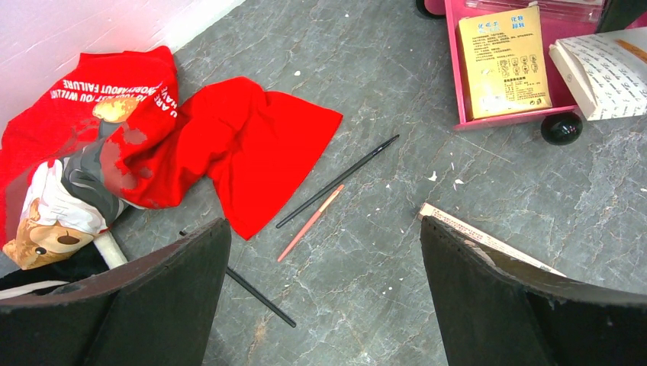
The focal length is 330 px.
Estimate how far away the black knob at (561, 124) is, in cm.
28.7
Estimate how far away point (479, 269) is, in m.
0.090
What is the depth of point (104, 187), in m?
0.296
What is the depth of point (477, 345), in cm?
9.3
